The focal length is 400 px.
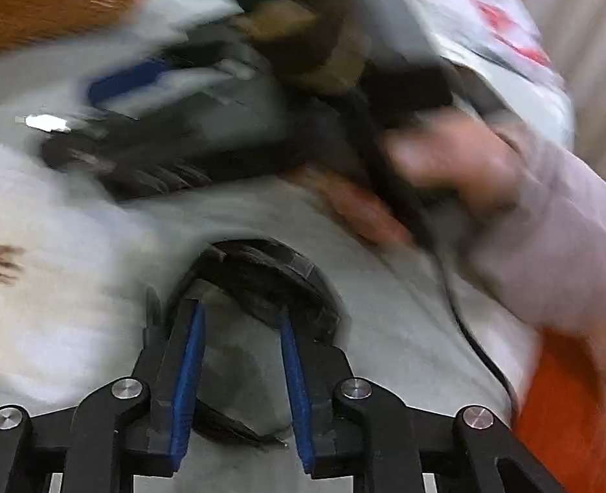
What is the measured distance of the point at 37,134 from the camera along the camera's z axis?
0.17 meters

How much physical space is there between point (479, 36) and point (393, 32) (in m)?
0.66

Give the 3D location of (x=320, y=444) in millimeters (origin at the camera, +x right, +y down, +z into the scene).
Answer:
(5, 39, 73)

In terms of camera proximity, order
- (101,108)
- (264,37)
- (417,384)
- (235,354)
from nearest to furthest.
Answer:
(264,37)
(235,354)
(417,384)
(101,108)

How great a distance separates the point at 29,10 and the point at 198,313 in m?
0.23

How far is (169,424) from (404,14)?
0.14m

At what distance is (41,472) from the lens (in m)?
0.06

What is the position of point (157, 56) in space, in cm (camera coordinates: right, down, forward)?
(-7.2, -9.6, 17.6)

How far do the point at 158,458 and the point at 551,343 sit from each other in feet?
0.82

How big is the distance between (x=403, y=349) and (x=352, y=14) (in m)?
0.14

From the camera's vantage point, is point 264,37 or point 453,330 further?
point 453,330

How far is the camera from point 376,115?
124 millimetres

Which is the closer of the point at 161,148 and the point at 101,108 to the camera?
the point at 161,148

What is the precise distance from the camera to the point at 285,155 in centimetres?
11.6

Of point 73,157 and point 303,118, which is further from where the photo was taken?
point 73,157

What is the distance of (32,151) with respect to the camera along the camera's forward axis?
162 mm

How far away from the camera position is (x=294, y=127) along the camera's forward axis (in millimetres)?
110

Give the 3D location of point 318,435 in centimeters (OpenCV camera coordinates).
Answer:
(0.4, 3.8, 7.5)

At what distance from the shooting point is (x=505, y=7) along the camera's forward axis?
67.4cm

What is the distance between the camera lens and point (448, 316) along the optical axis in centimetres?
20.3

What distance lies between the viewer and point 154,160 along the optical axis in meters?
0.12

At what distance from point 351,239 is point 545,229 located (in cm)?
10.9

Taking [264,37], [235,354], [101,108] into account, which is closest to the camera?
[264,37]
